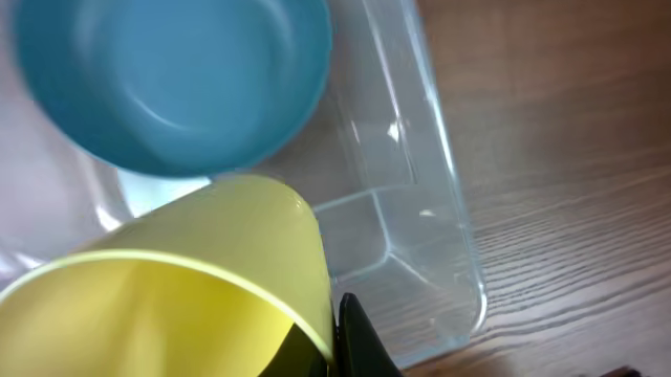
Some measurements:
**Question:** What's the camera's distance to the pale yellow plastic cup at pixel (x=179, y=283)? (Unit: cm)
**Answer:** Around 13.3 centimeters.

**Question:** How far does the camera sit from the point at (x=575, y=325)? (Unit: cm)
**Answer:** Depth: 38.8 centimeters.

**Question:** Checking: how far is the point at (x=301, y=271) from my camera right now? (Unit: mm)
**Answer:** About 85 millimeters.

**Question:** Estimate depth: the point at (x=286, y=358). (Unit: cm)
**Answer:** 6.0 centimeters from the camera.

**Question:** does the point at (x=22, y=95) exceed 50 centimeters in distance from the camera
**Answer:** No.

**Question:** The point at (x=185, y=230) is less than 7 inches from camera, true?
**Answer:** Yes.

